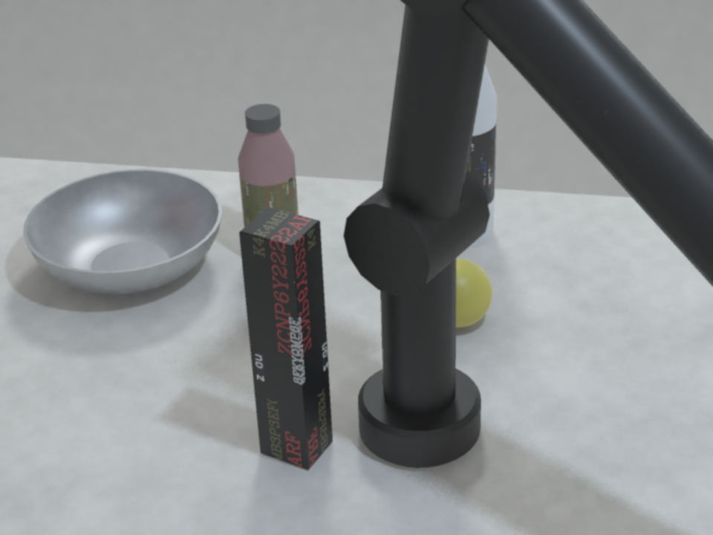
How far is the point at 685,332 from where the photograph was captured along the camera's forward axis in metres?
1.132

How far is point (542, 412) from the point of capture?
1.054 metres

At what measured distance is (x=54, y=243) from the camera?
124.2cm

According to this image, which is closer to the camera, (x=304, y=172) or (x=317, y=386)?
(x=317, y=386)

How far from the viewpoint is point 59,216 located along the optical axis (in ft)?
4.130

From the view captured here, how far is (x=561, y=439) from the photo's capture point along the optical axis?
1.028 m

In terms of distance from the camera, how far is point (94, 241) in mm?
1268

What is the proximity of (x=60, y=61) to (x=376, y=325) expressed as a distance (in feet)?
6.760

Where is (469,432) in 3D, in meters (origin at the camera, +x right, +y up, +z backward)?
(0.082, -0.120, -1.005)

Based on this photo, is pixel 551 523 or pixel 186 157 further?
pixel 186 157

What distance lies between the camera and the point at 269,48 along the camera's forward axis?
120.35 inches

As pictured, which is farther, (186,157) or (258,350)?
(186,157)

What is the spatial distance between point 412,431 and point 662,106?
13.16 inches

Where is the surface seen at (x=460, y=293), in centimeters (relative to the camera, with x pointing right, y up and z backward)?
(8.3, -2.1, -111.3)

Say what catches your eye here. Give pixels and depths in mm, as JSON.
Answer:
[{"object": "bowl", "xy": [124, 229], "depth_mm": 1281}]

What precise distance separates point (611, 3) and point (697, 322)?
2181 millimetres

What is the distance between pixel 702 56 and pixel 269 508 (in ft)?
7.262

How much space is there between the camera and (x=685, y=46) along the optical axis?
9.817 ft
